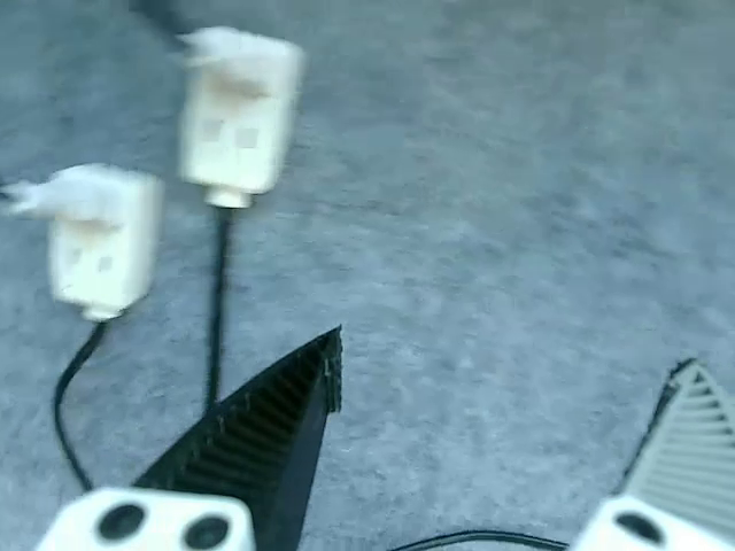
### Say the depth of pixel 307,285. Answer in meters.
It's about 0.199 m away.

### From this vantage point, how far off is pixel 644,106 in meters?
Maybe 0.173 m.

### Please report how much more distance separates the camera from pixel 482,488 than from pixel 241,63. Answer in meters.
It's 0.082 m deeper.

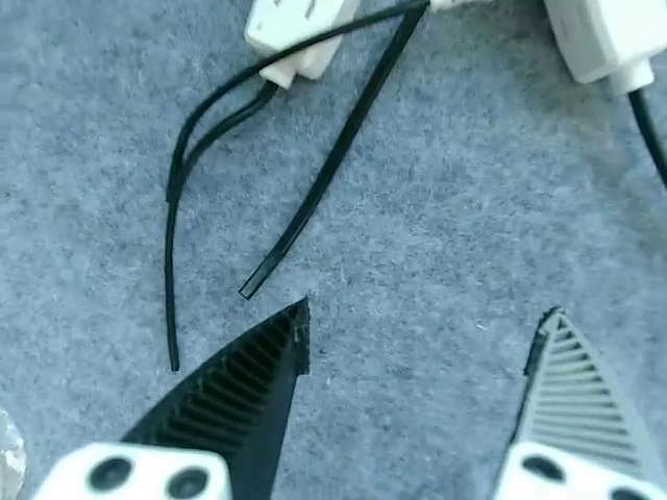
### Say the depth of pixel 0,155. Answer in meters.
It's about 0.200 m away.

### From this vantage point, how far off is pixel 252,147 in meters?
Maybe 0.179 m.

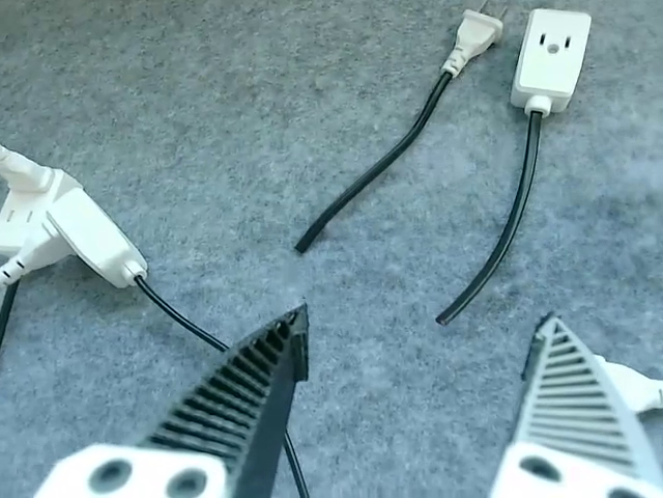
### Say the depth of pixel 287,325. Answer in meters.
It's about 0.120 m away.

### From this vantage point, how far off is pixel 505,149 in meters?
Maybe 0.230 m.

